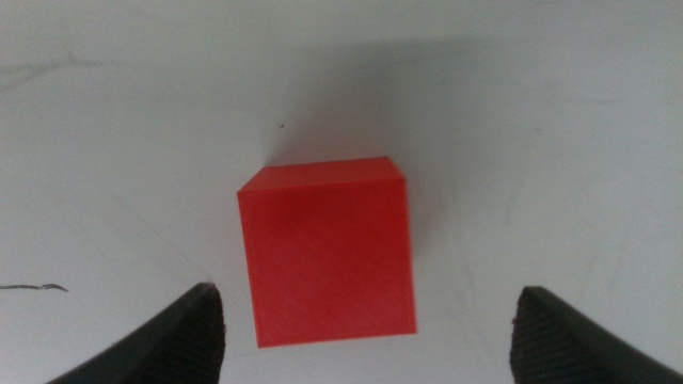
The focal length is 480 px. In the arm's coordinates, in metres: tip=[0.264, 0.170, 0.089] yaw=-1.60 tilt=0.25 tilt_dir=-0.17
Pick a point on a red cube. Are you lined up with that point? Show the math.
Red cube: pixel (324, 251)
Where the gripper would land: (358, 295)
Offset right in the picture ≈ -0.009 m
Offset up in the picture ≈ 0.014 m
Picture right, in the arm's axes = (cos(yaw), sin(yaw)) = (cos(-1.60), sin(-1.60)) = (-0.029, -1.000)
Picture up, in the arm's axes = (-sin(yaw), cos(yaw)) = (1.000, -0.029)
Move = offset right × picture right + offset up × picture up = -0.009 × (-0.029, -1.000) + 0.014 × (1.000, -0.029) = (0.014, 0.009) m
Goal = tip + move = (0.264, 0.170) + (0.014, 0.009) = (0.278, 0.179) m
Length of the move = √(0.014² + 0.009²) = 0.017 m
Lined up (within 0.02 m)? 0.017 < 0.02, so yes
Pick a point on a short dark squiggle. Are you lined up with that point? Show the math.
Short dark squiggle: pixel (26, 287)
Where the gripper would land: (358, 295)
Offset right in the picture ≈ -0.125 m
Offset up in the picture ≈ -0.010 m
Picture right, in the arm's axes = (cos(yaw), sin(yaw)) = (cos(-1.60), sin(-1.60)) = (-0.029, -1.000)
Picture up, in the arm's axes = (-sin(yaw), cos(yaw)) = (1.000, -0.029)
Move = offset right × picture right + offset up × picture up = -0.125 × (-0.029, -1.000) + (-0.010) × (1.000, -0.029) = (-0.006, 0.125) m
Goal = tip + move = (0.264, 0.170) + (-0.006, 0.125) = (0.258, 0.295) m
Length of the move = √((-0.006)² + 0.125²) = 0.125 m
Lined up (within 0.02 m)? 0.125 ≥ 0.02, so no
